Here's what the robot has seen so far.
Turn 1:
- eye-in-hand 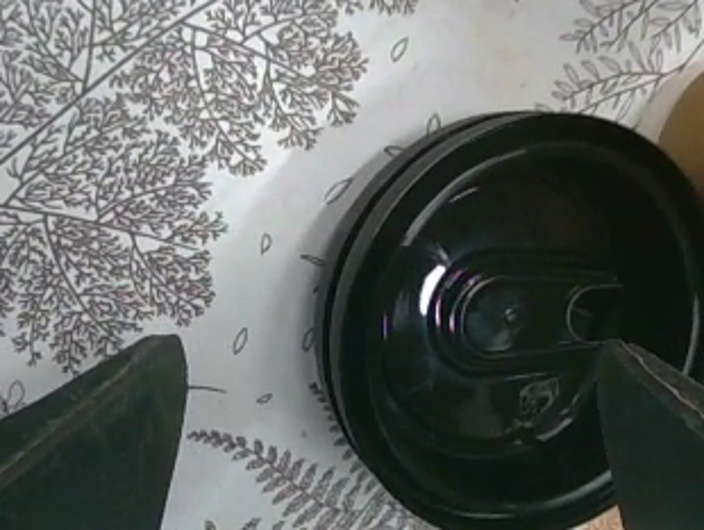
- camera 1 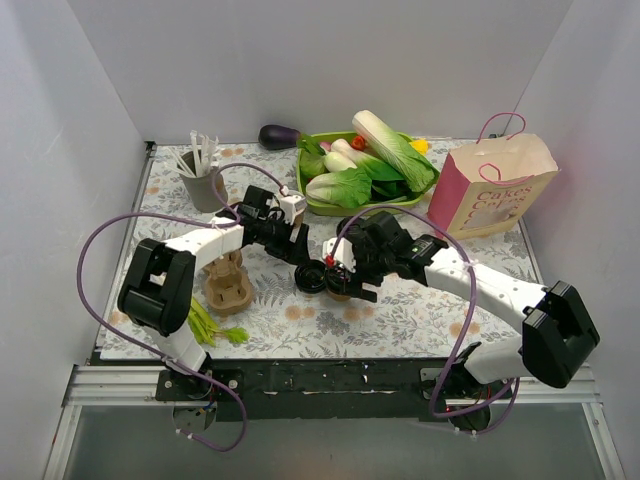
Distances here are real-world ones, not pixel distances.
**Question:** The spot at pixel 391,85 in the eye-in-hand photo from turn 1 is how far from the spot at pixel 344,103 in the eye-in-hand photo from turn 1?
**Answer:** 0.012 metres

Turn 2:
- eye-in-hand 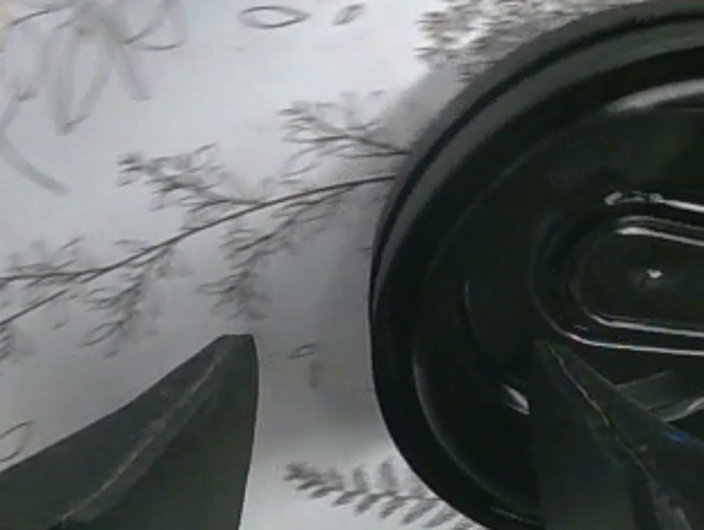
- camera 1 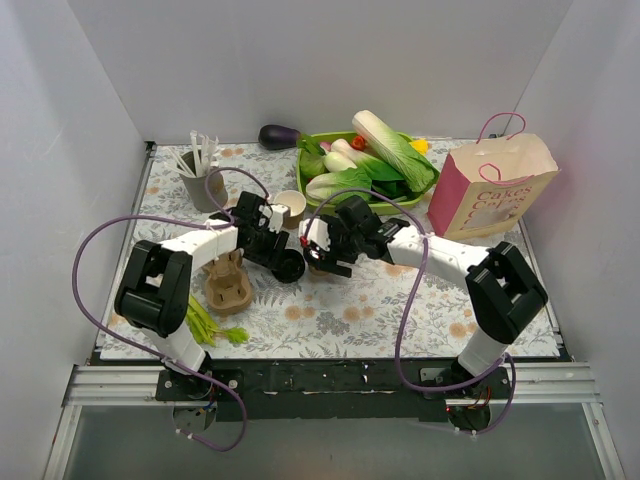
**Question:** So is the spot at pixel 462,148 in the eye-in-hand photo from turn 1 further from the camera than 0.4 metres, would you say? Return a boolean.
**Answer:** false

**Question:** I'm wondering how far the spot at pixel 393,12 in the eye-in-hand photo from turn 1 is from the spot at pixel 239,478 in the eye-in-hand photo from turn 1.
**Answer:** 0.106 metres

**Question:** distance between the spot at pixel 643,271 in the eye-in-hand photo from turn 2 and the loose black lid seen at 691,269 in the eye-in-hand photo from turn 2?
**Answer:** 0.008 metres

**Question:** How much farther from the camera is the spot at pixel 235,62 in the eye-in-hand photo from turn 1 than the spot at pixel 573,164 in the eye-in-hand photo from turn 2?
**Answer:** 0.039 metres

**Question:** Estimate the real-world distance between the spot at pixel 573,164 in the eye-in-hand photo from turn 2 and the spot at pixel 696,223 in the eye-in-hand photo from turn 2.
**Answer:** 0.023 metres

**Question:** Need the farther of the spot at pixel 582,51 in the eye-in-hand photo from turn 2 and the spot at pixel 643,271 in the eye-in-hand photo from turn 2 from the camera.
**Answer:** the spot at pixel 643,271 in the eye-in-hand photo from turn 2

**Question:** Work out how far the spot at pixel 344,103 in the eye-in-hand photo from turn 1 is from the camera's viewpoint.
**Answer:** 0.189 metres

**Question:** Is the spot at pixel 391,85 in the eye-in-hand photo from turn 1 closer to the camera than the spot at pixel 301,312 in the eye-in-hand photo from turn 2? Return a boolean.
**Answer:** false

